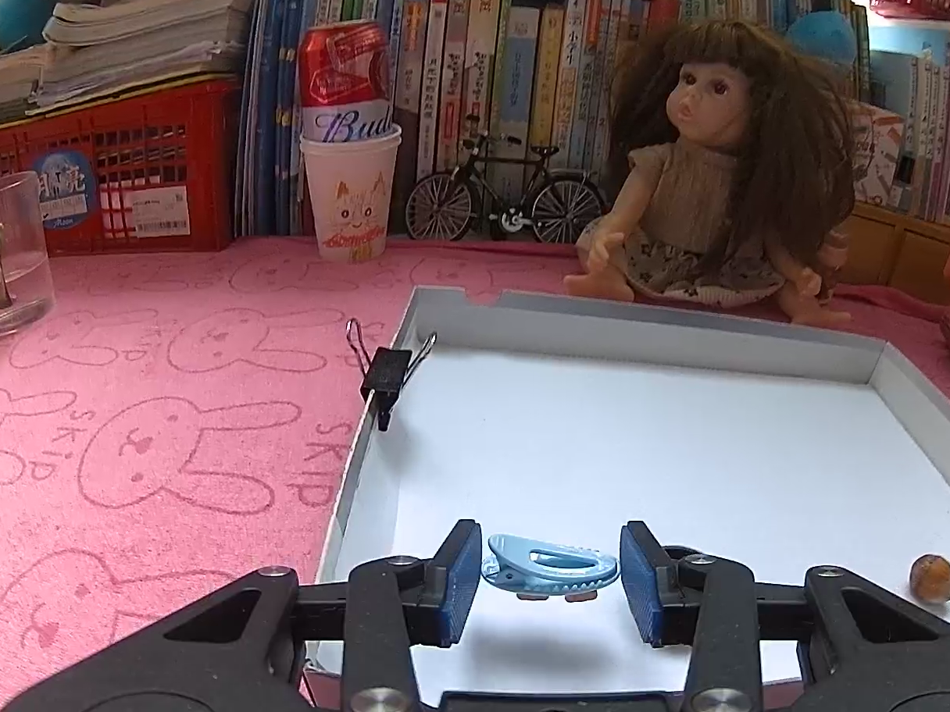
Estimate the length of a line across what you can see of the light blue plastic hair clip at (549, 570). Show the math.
True size ≈ 1.5 cm
Endpoints: (544, 599), (554, 543)
Size in pixels = √((554 − 544)² + (599 − 543)²) = 57 px
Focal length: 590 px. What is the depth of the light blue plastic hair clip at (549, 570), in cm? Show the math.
Distance = focal length × true size / size in pixels = 590 × 1.5 / 57 = 15.5 cm
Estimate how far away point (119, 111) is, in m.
0.343
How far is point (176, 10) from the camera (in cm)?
31.0
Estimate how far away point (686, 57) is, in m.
0.366
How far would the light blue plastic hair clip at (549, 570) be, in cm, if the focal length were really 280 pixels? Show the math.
Distance = focal length × true size / size in pixels = 280 × 1.5 / 57 = 7.4 cm
